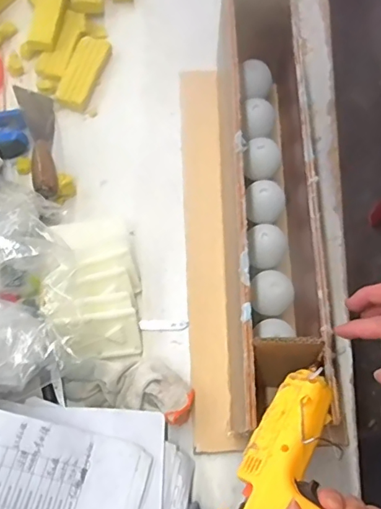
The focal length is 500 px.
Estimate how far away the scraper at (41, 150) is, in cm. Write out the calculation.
Opposite edges: (31, 90), (53, 200)
True size ≈ 14.7 cm
Apparent size = sqrt((53 - 31)^2 + (200 - 90)^2) = 112 px
Depth = focal length * true size / apparent size = 500 * 14.7 / 112 = 65.6 cm
